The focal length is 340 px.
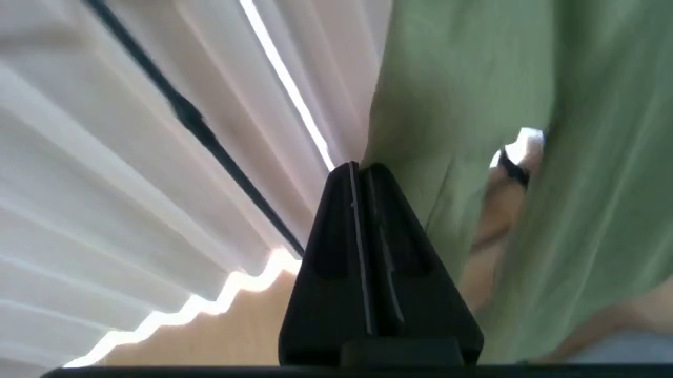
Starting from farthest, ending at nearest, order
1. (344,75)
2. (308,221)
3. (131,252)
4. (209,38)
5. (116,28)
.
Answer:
(308,221) > (131,252) > (344,75) > (209,38) > (116,28)

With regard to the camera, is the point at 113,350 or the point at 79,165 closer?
the point at 79,165

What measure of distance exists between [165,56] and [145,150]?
22.8 centimetres

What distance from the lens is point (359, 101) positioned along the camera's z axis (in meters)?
0.889

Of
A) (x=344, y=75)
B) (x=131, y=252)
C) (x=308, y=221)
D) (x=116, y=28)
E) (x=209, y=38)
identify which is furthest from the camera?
(x=308, y=221)

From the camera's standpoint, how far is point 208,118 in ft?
2.538

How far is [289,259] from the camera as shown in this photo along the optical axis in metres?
1.307

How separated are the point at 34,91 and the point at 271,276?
0.924m

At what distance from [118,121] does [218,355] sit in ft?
2.924

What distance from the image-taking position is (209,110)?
766 mm

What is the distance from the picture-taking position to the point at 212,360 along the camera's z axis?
120.9 centimetres

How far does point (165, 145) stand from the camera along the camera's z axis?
2.607ft

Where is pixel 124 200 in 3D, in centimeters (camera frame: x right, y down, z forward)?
(-53.8, 3.0, 88.4)

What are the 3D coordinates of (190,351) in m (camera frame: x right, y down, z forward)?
(-0.523, 0.596, 1.254)

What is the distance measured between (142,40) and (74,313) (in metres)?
0.994

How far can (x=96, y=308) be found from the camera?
1.142 meters

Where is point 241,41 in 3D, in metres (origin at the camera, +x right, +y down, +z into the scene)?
(-0.179, -0.284, 0.665)

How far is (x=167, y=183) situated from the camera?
33.17 inches

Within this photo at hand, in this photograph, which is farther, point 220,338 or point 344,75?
point 220,338

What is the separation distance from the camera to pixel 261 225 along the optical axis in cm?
114.0

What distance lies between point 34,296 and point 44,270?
0.145 meters

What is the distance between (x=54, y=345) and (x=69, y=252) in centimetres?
57.6

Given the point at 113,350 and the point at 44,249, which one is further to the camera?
the point at 113,350
